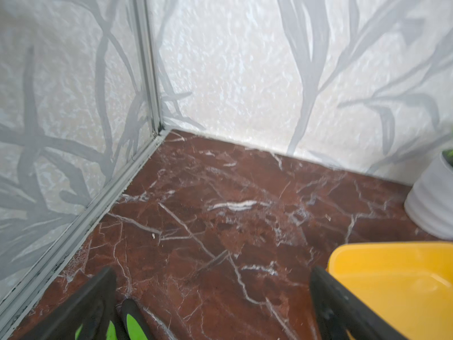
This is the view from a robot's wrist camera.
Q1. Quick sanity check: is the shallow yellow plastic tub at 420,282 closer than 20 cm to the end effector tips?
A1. Nope

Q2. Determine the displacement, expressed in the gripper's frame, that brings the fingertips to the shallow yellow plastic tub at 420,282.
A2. 31.4 cm right; 18.7 cm down; 12.2 cm forward

